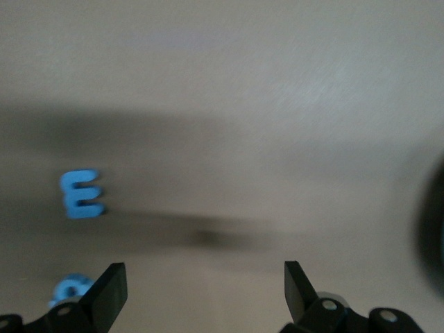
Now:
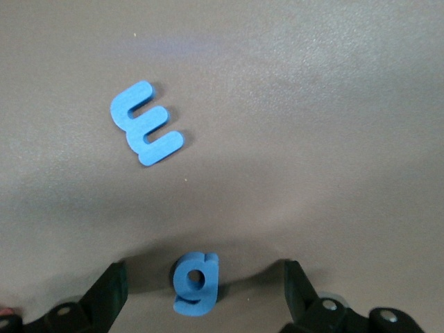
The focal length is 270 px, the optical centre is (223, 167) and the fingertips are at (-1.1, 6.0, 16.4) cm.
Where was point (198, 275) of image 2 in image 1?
[72, 291]
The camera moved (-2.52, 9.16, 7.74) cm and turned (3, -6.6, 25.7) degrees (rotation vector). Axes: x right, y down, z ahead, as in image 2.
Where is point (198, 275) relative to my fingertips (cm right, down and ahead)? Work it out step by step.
In image 1: (72, 291)
Lens distortion: small
Corrected for the turn = (72, 291) rotated by (-3, 6.6, -25.7) degrees = (175, 349)
Shift in y = 349 - 275 = 74 px
Pixels from centre = 349 - 167 = 182 px
Depth = (focal length × move down - pixels from centre × move ahead) / shift = (270 × 9.16 - 182 × 7.74) / 74 = (2473.2 - 1408.68) / 74 = 1064.52 / 74 = 14.4 cm
Right of the camera = (x - centre x) × depth / focal length = (198 - 223) × 14.4 / 270 = -1.3 cm
Down from the camera = (y - centre y) × depth / focal length = (275 - 167) × 14.4 / 270 = 5.8 cm
Offset = (right, down, depth) - fingertips = (-1.3, 5.8, 14.4) - (-1.1, 6.0, 16.4) = (-0.2, -0.2, -2.0) cm
Between the fingers? yes
